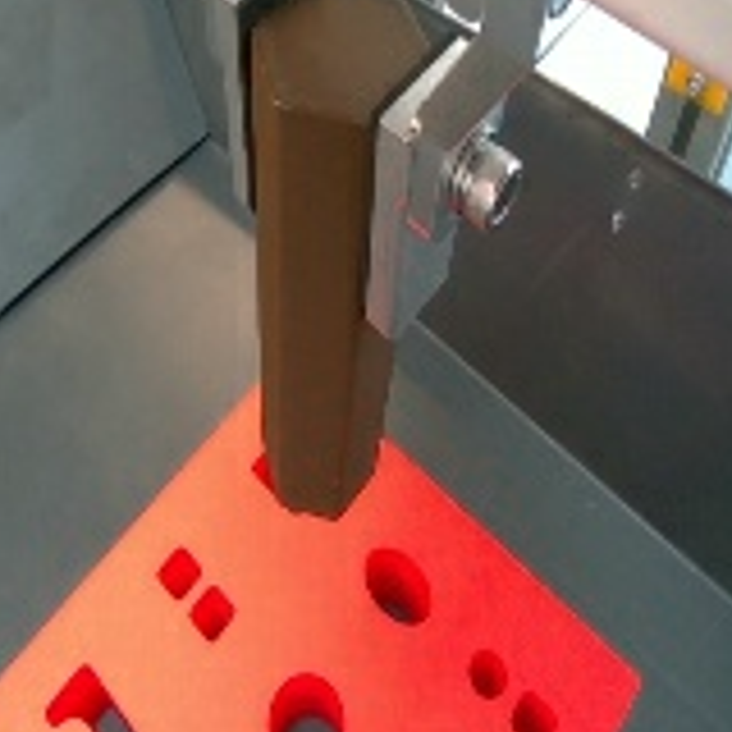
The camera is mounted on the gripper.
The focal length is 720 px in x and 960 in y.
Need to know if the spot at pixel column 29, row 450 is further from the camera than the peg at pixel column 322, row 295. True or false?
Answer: True.
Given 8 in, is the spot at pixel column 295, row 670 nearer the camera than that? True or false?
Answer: False.
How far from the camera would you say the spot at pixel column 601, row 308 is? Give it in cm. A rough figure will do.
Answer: It's roughly 39 cm from the lens.
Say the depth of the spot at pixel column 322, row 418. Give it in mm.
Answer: That's 165 mm.
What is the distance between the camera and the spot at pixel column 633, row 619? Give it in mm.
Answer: It's roughly 409 mm from the lens.
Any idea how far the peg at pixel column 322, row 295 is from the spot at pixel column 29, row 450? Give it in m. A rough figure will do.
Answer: approx 0.37 m
